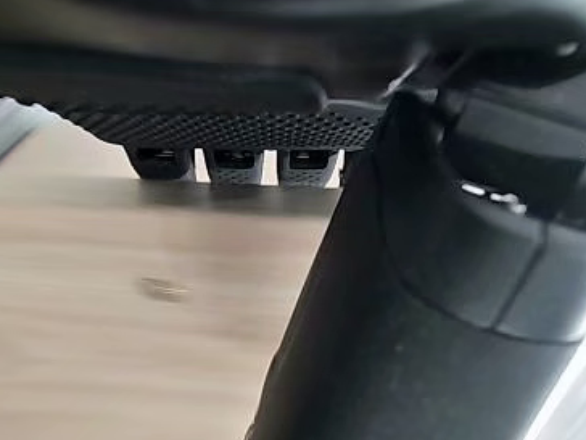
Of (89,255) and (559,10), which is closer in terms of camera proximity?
(559,10)

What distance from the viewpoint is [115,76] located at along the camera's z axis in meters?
0.06

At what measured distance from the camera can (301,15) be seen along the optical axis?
50 mm

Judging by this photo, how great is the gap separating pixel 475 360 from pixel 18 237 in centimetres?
10.9

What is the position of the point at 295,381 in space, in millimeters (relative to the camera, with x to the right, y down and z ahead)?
(0, 24, 73)

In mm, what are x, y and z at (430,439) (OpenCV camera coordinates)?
(19, 30, 66)

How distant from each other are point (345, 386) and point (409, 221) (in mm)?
25

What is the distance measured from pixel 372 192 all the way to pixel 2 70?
0.162 ft

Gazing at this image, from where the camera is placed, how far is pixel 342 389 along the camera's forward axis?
0.07 m

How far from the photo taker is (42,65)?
6.0 centimetres

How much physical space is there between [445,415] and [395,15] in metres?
0.05

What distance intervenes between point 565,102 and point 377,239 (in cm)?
2.6

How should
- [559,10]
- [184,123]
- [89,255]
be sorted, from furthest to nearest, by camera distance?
1. [89,255]
2. [184,123]
3. [559,10]

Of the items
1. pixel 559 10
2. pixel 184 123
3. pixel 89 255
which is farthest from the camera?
pixel 89 255

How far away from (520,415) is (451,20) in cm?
4.9

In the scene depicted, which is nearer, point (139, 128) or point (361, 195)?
point (361, 195)

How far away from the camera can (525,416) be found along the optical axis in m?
0.06

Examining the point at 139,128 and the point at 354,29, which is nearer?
the point at 354,29

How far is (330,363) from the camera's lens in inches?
2.65

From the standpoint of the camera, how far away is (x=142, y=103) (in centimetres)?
6.9

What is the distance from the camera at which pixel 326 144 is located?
0.10 meters

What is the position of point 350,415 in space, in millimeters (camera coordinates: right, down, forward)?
(8, 27, 67)

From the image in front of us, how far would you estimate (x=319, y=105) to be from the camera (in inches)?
2.52
